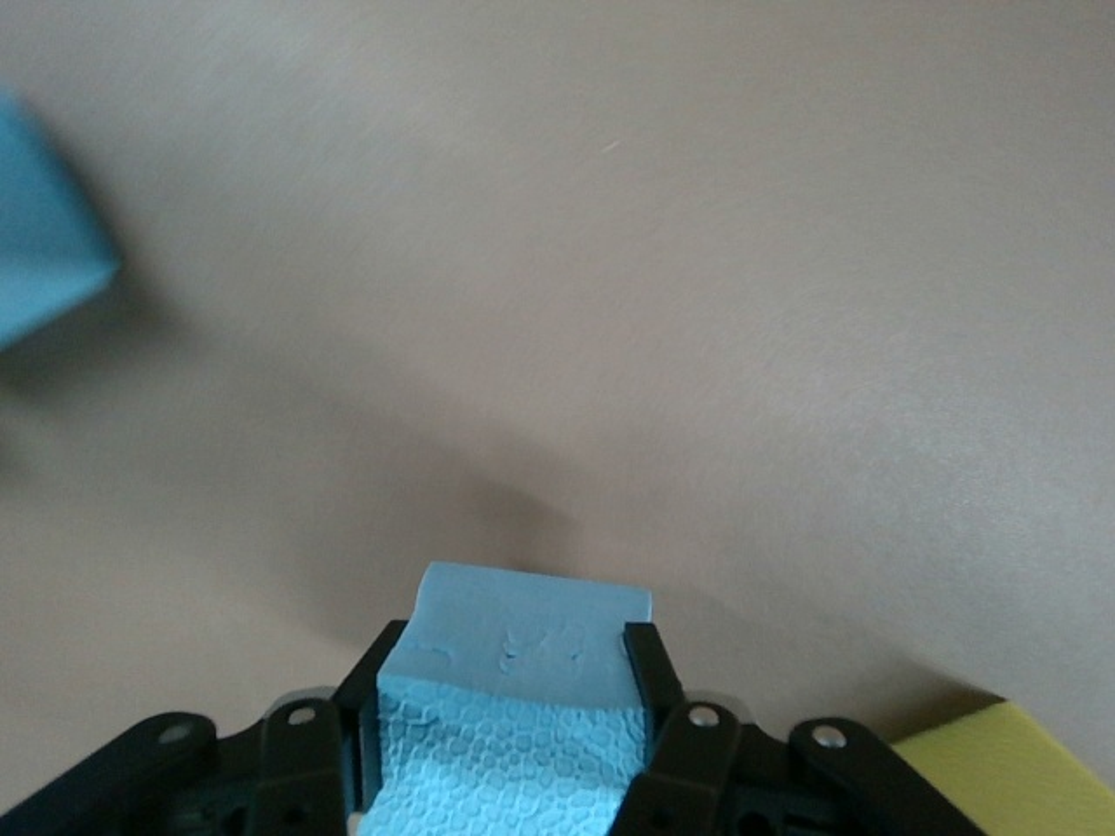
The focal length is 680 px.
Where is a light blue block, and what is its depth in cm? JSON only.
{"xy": [513, 723], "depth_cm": 12.5}
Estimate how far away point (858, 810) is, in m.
0.092
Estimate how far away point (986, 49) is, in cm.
19.4
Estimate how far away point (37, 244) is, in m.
0.186
